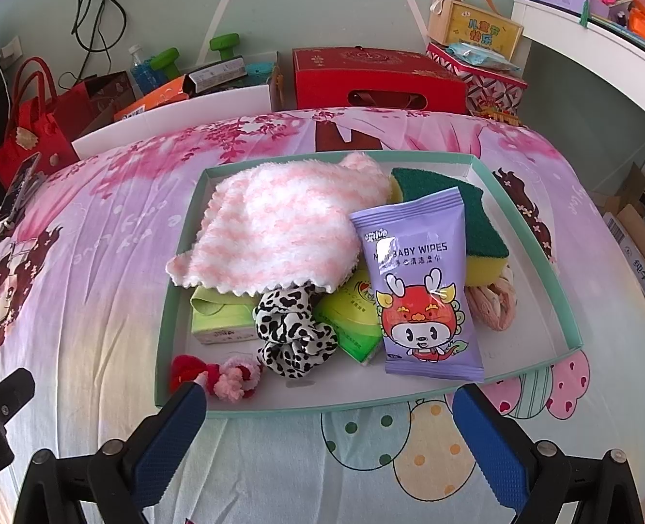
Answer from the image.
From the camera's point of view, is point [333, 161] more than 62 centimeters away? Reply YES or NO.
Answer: NO
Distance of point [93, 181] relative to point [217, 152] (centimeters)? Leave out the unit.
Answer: 21.0
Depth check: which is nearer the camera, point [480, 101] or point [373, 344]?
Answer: point [373, 344]
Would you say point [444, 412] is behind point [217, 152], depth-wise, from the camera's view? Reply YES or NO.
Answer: NO
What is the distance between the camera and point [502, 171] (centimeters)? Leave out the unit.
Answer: 31.6
